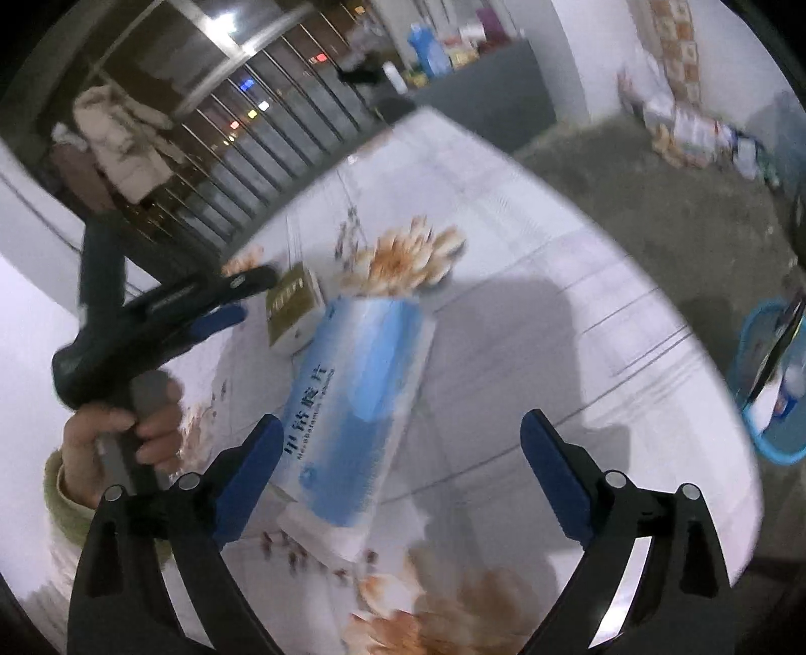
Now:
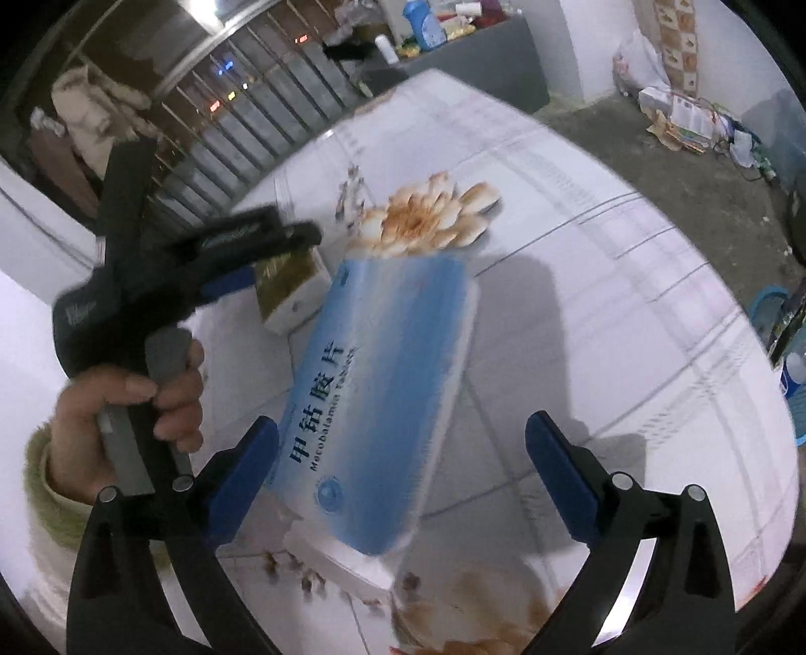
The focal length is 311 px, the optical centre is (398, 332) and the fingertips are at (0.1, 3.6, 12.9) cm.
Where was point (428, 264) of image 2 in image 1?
[390, 305]
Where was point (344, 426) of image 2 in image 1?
[323, 427]
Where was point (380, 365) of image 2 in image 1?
[349, 383]
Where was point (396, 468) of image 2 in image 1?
[359, 464]
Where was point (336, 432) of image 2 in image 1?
[317, 431]
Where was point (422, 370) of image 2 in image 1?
[380, 388]
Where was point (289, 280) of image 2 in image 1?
[292, 312]
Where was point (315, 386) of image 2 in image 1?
[305, 396]
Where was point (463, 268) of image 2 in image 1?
[418, 308]
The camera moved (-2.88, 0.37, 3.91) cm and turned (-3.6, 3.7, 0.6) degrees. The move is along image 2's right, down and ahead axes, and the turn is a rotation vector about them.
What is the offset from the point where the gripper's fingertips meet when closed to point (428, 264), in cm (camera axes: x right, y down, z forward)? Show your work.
Match in image 1: (390, 305)
Lens distortion: small
With the camera's turn undone = (390, 305) rotated by (3.6, -3.7, -0.6) degrees = (369, 285)
Shift in x = 369 − 428 = -59 px
Pixels from centre = 369 − 398 = -29 px
Depth = (focal length × move right − pixels from centre × move ahead) ÷ shift = (311 × (-2.88) − (-29) × 3.91) ÷ (-59) = (-895.68 − (-113.39)) ÷ (-59) = -782.29 ÷ (-59) = 13.3 cm
Right of the camera = (x − centre x) × depth ÷ focal length = (428 − 398) × 13.3 ÷ 311 = 1.3 cm
Down from the camera = (y − centre y) × depth ÷ focal length = (264 − 332) × 13.3 ÷ 311 = -2.9 cm
Offset = (right, down, depth) − fingertips = (1.3, -2.9, 13.3) − (0.1, 3.6, 12.9) = (1.2, -6.5, 0.4) cm
Would closing now pinch that exact spot? no
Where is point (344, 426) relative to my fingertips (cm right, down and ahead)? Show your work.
Match in image 1: (323, 427)
Lens distortion: too large to triangulate
Depth ≈ 11.9 cm
Right of the camera ≈ -2.2 cm
Down from the camera ≈ 3.7 cm
Offset = (right, down, depth) − fingertips = (-2.2, 3.7, 11.9) − (0.1, 3.6, 12.9) = (-2.3, 0.1, -1.0) cm
Would closing now pinch that exact spot? maybe
